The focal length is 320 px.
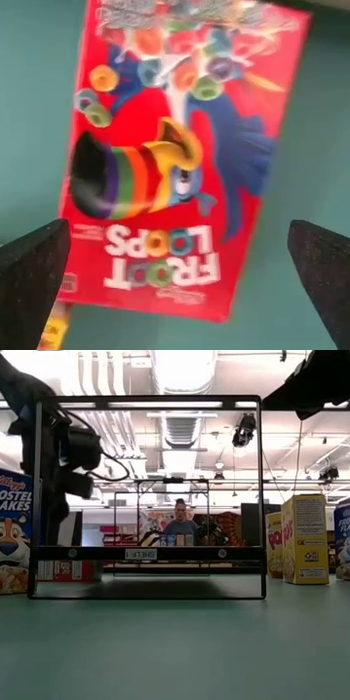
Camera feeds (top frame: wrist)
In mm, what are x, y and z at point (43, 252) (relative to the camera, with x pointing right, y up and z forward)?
(-36, -21, 83)

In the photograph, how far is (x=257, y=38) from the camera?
0.108 metres

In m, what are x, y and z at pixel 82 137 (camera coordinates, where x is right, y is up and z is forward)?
(-0.033, 0.013, 0.109)

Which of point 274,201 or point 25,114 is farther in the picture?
point 274,201

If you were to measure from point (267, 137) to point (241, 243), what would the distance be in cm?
4.1

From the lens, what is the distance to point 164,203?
0.116 metres

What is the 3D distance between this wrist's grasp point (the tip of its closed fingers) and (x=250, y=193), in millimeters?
30

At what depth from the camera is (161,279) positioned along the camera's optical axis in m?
0.123

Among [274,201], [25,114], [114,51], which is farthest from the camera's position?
[274,201]

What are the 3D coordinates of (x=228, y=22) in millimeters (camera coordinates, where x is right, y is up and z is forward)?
(17, 51, 106)

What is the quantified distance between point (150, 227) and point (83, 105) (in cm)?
5.0

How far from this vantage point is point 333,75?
0.153m

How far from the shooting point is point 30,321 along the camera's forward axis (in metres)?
0.077

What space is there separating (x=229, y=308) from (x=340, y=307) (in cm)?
5.3

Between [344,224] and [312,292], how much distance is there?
0.283 feet

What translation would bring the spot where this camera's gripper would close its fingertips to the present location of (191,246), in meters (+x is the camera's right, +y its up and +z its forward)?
(0.004, -0.007, 0.011)

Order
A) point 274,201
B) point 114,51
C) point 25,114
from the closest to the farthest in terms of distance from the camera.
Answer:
point 114,51
point 25,114
point 274,201

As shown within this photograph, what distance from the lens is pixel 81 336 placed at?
167 mm

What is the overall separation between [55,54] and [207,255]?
0.358 ft

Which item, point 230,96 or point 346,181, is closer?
point 230,96

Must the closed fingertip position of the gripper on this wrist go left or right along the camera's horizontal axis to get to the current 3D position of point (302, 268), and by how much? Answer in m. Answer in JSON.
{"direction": "right", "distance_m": 0.038}

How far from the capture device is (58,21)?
0.136 metres

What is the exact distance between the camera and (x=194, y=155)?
113mm

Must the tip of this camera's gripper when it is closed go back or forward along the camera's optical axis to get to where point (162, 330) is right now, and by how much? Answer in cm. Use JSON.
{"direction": "forward", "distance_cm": 6.1}

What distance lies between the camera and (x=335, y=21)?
0.486 ft

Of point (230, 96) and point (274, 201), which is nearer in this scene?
point (230, 96)

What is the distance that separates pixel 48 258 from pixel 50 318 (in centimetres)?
5.2
